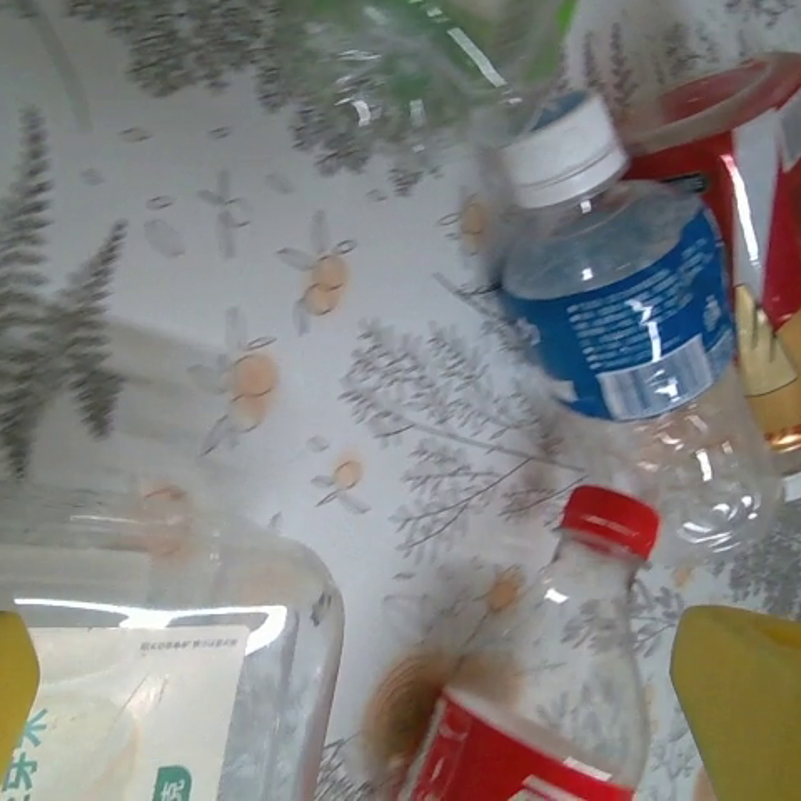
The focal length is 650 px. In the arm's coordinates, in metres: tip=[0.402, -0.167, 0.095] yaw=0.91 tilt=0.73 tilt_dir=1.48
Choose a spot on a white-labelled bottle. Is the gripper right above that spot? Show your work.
White-labelled bottle: pixel (181, 685)
Where the gripper would land: (147, 524)
Error right in the picture: about 0.007 m
Error up in the picture: about -0.044 m
Picture right, in the arm's axes = (cos(yaw), sin(yaw)) = (cos(0.91), sin(0.91)) = (0.614, 0.790)
Picture up, in the arm's axes = (-sin(yaw), cos(yaw)) = (-0.790, 0.614)
Move = error right * picture right + error up * picture up = 0.007 * (0.614, 0.790) + (-0.044) * (-0.790, 0.614) = (0.039, -0.021) m
Target = tip + move = (0.402, -0.167) + (0.039, -0.021) = (0.441, -0.188) m
Length of the move = sqrt(0.039^2 + (-0.021)^2) = 0.044 m
Lined up (within 0.02 m)? 0.044 >= 0.02, so no
